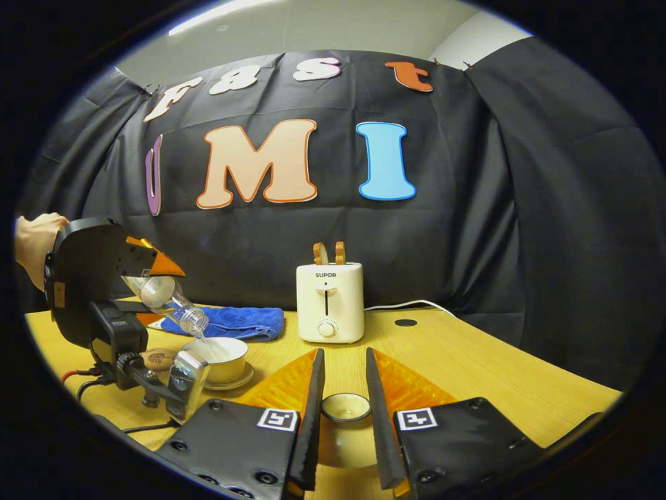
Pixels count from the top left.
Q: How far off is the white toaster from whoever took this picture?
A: Roughly 37.8 centimeters from the viewpoint.
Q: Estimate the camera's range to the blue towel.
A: It's 41.1 centimeters away.
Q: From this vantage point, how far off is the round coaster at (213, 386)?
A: I'd estimate 18.3 centimeters.
